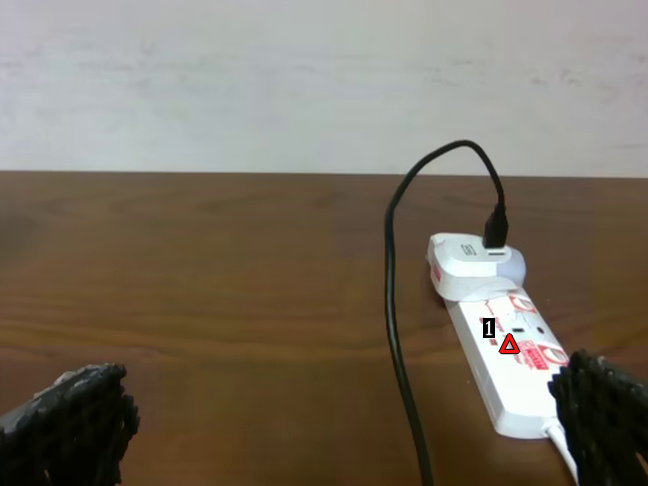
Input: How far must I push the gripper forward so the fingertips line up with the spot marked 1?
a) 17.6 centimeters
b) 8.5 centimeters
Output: a
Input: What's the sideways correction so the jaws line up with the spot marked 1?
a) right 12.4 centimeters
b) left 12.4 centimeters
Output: a
